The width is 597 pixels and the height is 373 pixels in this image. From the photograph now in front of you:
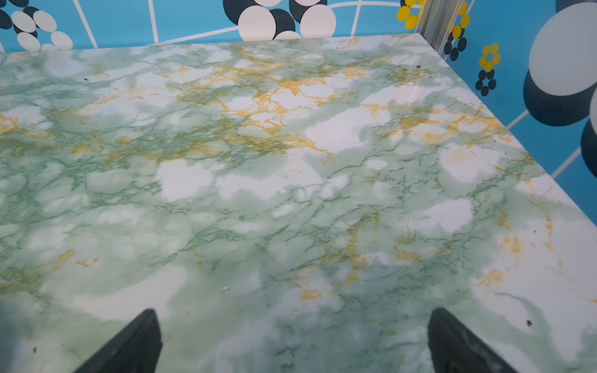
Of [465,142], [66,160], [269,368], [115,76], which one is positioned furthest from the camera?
[115,76]

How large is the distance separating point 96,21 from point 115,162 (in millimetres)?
257

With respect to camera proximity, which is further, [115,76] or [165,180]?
[115,76]

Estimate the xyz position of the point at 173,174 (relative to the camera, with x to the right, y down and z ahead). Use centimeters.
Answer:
(-10.2, -1.0, 22.7)

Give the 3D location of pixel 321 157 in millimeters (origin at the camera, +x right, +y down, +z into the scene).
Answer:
(20, -25, 244)

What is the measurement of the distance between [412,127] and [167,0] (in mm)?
348

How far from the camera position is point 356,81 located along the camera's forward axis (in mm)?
316

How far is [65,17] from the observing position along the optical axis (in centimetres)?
34.8

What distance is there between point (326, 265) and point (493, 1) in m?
0.375

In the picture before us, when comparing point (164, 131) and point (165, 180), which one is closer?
point (165, 180)

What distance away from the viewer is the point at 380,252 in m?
0.195

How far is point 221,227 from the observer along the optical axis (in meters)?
0.201

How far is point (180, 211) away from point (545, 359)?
23.8 centimetres

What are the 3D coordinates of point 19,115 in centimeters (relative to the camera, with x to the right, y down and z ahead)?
(-27.3, -6.6, 26.3)

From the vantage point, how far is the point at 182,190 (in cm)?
21.8

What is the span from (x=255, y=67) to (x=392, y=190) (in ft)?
0.700

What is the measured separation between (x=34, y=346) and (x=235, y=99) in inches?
8.98

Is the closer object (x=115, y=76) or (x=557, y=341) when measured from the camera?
(x=557, y=341)

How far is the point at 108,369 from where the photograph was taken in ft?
0.231

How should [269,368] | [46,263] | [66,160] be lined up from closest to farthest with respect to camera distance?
[269,368] → [46,263] → [66,160]

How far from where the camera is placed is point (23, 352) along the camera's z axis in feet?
0.505

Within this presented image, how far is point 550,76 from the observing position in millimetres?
285

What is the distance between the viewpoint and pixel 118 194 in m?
0.214
